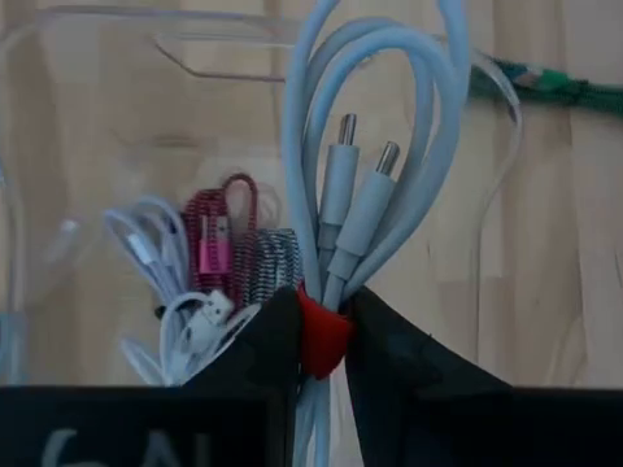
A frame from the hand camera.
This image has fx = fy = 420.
- How much is the distance from the spot at (229, 43) to the spot at (400, 370) (mm)? Tell me briefly.
- approx 216mm
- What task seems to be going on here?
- The gripper seems to be moving a bundled cable into or out of a clear container of cables.
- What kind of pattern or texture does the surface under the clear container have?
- Wood grain
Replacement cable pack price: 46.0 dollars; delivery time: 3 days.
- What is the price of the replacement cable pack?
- The replacement cable pack costs 46.0 dollars.
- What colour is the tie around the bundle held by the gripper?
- Red
